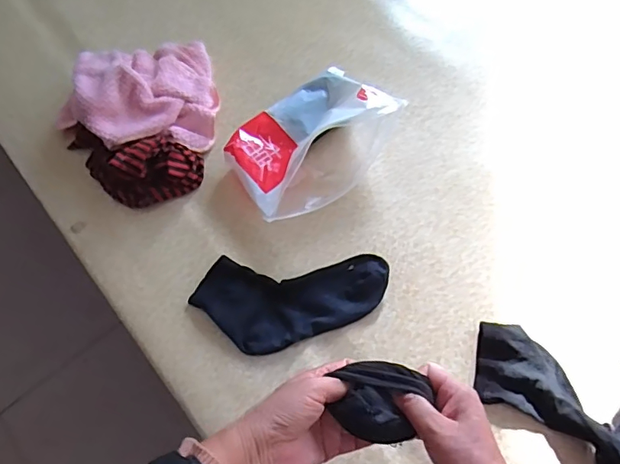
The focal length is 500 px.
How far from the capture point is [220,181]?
711 millimetres

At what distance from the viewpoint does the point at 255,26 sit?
2.789ft

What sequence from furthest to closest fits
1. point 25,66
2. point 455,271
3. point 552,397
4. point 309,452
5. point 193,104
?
point 25,66 > point 193,104 > point 455,271 > point 552,397 > point 309,452

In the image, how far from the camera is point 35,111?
78.2cm

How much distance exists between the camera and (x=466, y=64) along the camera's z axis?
79.2cm

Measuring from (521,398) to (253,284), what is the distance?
34.4 centimetres

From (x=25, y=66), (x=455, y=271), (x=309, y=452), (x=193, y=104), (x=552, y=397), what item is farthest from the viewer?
(x=25, y=66)

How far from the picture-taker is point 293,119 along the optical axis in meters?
0.709

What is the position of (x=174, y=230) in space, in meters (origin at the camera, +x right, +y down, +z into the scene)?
(-0.185, -0.002, 0.679)

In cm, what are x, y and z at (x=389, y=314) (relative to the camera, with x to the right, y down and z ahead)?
(9.9, 10.3, 62.0)

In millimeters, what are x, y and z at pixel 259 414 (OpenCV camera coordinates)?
(-41, 151, 411)

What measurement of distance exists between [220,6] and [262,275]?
51.8 centimetres

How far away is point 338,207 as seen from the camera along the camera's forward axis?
0.686 meters

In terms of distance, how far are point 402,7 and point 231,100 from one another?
0.347 metres

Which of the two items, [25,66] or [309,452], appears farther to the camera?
[25,66]

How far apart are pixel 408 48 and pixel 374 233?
34.4cm

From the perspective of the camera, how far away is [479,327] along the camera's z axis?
0.610m

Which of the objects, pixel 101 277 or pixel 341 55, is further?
pixel 341 55

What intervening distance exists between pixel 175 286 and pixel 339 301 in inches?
8.38

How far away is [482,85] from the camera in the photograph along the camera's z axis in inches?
30.55

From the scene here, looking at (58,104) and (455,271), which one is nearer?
(455,271)

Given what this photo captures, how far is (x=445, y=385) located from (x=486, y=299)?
0.703 ft

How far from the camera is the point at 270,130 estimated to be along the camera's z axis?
0.706m
